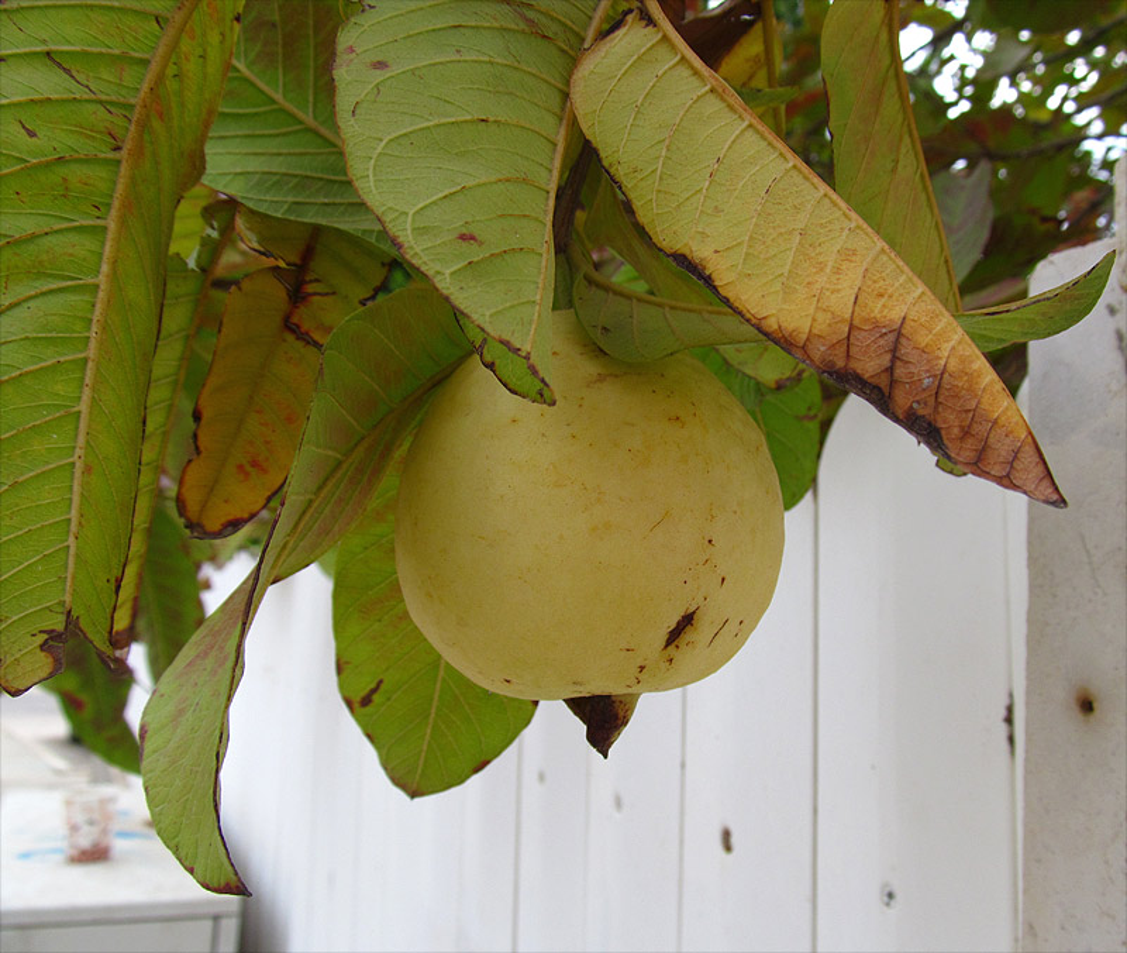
Q: Which one is closer up, the spot at pixel (54, 409) or the spot at pixel (234, 463)?
A: the spot at pixel (54, 409)
Q: How far are the guava fruit at (589, 526) and the small leaf at fruit base at (297, 536) from each other?
A: about 0.056 metres
Q: So how far away from us is the guava fruit in this picture?
A: about 0.286 metres
